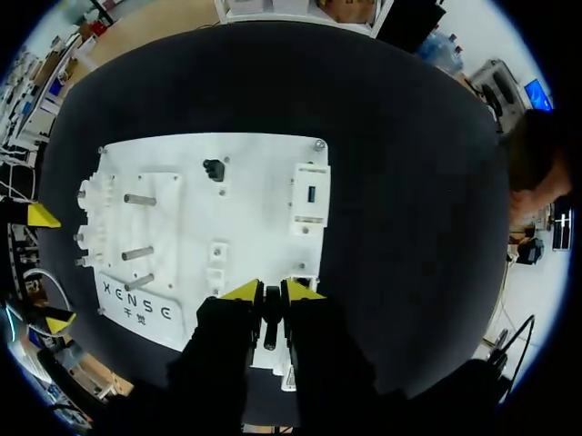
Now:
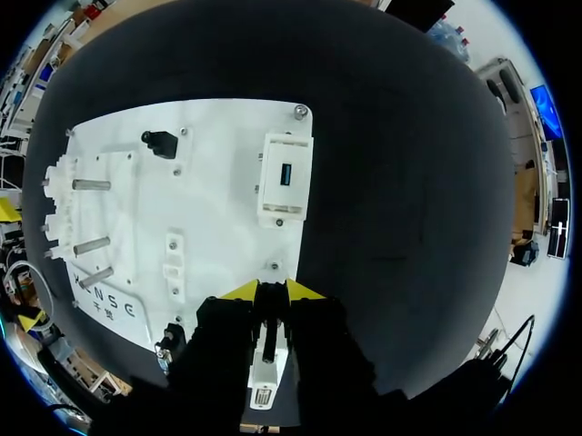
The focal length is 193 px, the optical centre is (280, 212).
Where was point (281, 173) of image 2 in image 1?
[308, 193]
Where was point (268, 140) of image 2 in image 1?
[297, 168]
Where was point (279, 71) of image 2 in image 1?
[299, 109]
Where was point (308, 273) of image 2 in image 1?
[327, 272]
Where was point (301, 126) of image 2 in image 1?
[319, 156]
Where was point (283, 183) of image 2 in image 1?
[309, 200]
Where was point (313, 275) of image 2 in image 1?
[331, 274]
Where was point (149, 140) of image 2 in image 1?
[208, 166]
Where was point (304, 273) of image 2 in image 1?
[324, 272]
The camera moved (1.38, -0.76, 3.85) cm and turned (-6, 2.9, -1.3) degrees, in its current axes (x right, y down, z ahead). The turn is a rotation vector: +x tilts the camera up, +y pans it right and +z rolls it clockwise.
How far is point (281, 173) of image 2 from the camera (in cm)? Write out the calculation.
In image 1: (308, 193)
Lens distortion: small
Without the rotation = (308, 193) rotated by (6, -2.9, 1.3) degrees = (299, 173)
Disparity in x = 299 − 281 = 18 px
Pixels from centre = 299 − 280 = 19 px
Depth = (focal length × move right − pixels from centre × move ahead) / disparity = (193 × 1.38 − 19 × 3.85) / 18 = (266.34 − 73.15) / 18 = 193.19 / 18 = 10.7 cm
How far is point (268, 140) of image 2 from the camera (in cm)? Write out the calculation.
In image 1: (297, 168)
Lens distortion: small
Without the rotation = (297, 168) rotated by (6, -2.9, 1.3) degrees = (289, 147)
Disparity in x = 289 − 268 = 21 px
Pixels from centre = 289 − 280 = 9 px
Depth = (focal length × move right − pixels from centre × move ahead) / disparity = (193 × 1.38 − 9 × 3.85) / 21 = (266.34 − 34.65) / 21 = 231.69 / 21 = 11.0 cm
